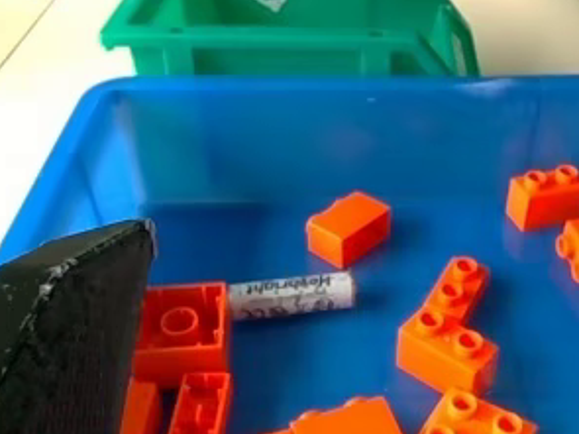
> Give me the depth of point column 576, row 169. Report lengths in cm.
~33.0 cm
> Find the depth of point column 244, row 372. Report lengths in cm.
~26.4 cm
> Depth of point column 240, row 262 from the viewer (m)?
~0.313 m
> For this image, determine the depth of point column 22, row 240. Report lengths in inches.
~9.5 in
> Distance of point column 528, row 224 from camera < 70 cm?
yes
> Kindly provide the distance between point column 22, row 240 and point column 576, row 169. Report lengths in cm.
~22.6 cm
